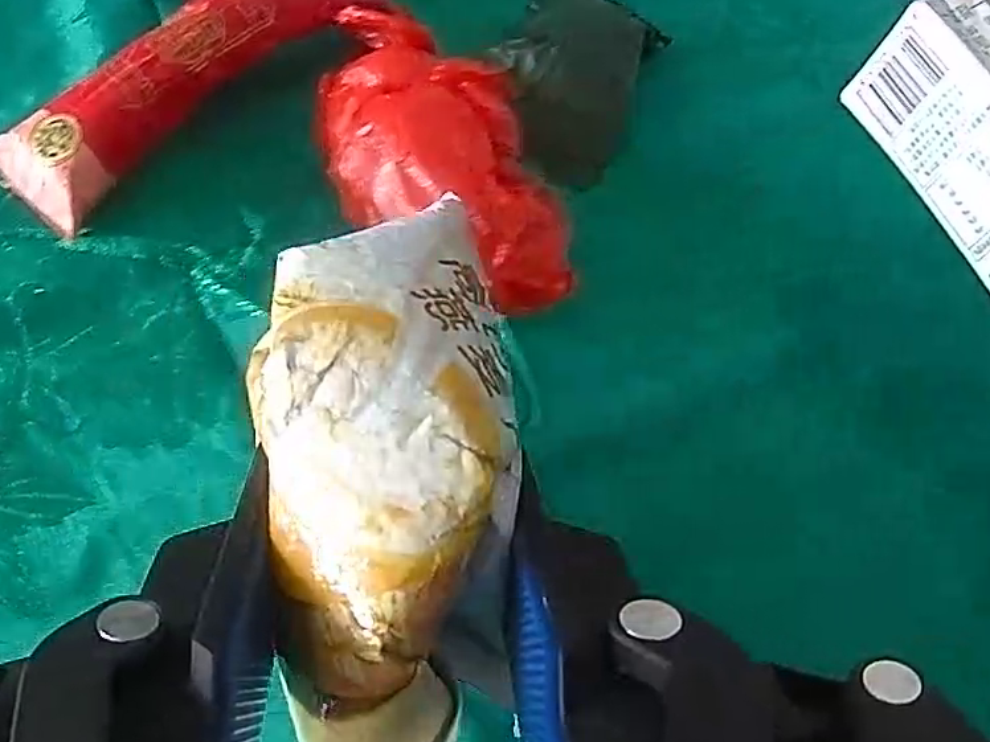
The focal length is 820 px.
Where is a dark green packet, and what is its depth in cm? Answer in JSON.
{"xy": [575, 73], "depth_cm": 24.3}
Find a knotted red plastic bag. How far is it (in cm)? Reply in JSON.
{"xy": [446, 146], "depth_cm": 18.8}
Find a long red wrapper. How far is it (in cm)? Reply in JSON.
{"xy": [181, 77], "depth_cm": 20.5}
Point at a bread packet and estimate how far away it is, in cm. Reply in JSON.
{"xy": [383, 451], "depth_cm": 9.4}
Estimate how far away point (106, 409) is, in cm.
17.2
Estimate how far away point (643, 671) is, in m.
0.07
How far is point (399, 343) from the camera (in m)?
0.10
